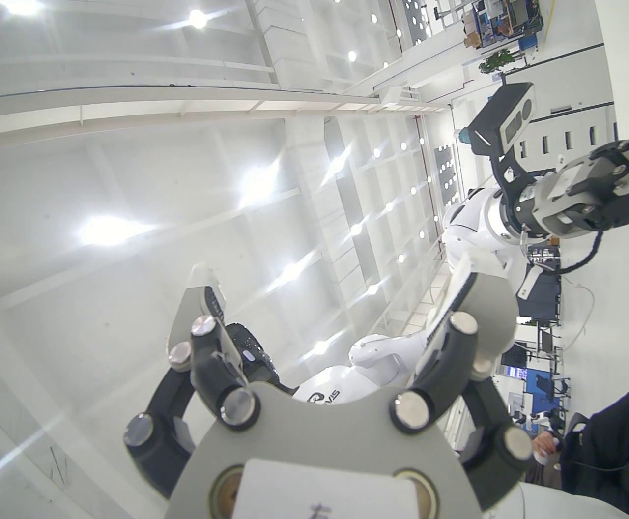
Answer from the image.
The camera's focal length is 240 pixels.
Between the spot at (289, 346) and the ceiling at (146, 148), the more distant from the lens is the spot at (289, 346).
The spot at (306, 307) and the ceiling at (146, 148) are 3.0 meters apart.
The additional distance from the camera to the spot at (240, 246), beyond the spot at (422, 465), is 2.8 meters.
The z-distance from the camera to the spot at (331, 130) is 4.2 meters.
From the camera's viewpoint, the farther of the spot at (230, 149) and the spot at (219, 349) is the spot at (230, 149).
